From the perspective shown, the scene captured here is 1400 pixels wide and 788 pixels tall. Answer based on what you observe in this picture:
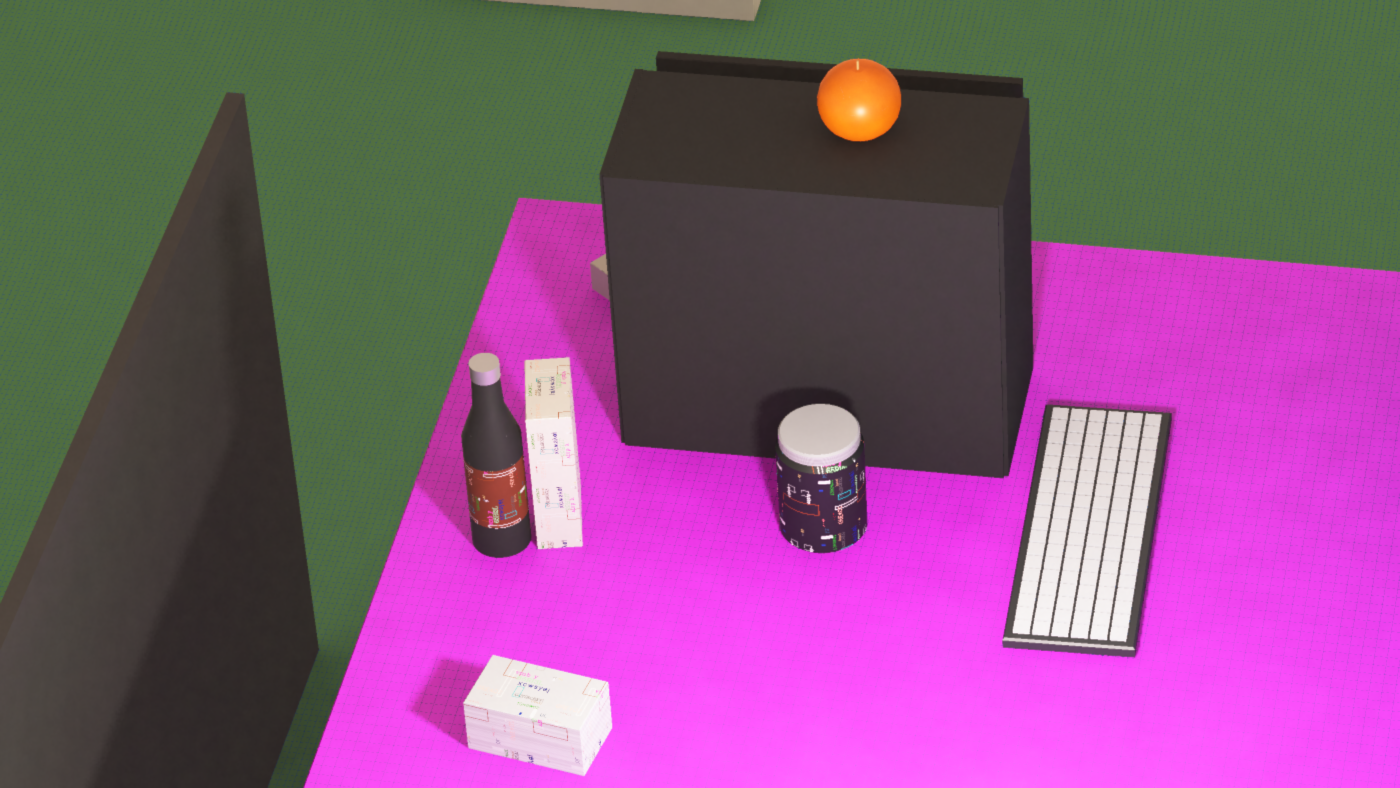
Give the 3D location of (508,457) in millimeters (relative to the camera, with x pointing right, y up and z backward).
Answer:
(-190, -63, -5312)

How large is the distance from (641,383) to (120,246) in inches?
66.49

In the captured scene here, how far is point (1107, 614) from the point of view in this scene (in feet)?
17.241

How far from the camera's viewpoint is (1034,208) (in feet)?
22.779

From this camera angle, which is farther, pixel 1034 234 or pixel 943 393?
pixel 1034 234

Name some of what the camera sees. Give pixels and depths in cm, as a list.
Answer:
- box [553, 453]: 531.7 cm

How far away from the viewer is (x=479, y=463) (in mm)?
5314

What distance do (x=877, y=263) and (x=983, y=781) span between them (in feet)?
1.768

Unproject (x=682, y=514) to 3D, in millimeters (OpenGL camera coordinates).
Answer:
(-18, -122, -5427)

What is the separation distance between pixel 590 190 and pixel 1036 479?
171.1cm

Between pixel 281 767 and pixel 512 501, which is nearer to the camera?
pixel 512 501

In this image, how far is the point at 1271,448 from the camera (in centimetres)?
545.7

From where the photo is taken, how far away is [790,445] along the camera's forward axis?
17.386 ft

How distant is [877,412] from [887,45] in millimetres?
1878

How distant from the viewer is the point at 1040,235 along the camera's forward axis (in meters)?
6.900

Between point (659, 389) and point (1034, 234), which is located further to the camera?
point (1034, 234)

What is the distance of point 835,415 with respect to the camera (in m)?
5.330

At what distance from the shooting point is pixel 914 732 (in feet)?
16.951
